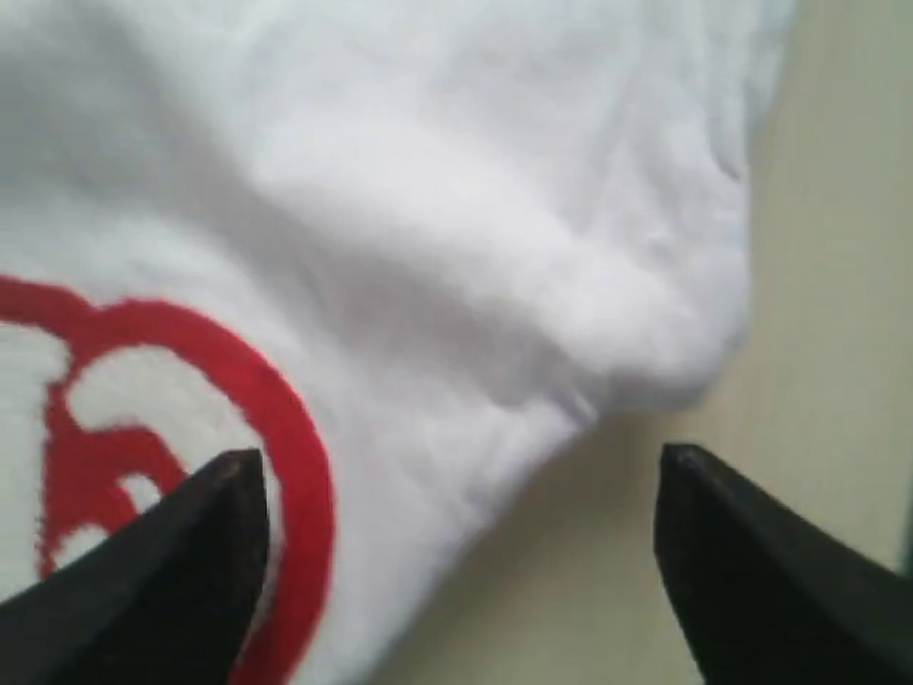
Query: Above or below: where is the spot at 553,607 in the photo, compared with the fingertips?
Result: Below.
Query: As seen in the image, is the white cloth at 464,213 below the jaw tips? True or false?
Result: False.
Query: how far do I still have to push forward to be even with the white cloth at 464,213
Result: 29 millimetres forward.
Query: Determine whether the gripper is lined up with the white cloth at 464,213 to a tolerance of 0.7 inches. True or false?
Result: false
